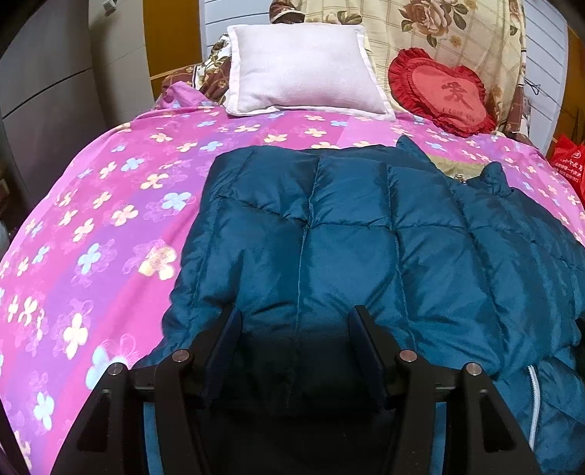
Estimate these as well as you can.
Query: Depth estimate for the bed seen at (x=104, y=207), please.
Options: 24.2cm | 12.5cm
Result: 24.2cm
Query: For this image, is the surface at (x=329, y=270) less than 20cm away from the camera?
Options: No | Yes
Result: Yes
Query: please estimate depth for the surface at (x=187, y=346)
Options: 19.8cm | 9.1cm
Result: 9.1cm
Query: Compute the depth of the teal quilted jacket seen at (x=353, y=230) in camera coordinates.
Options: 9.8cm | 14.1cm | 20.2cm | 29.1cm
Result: 14.1cm
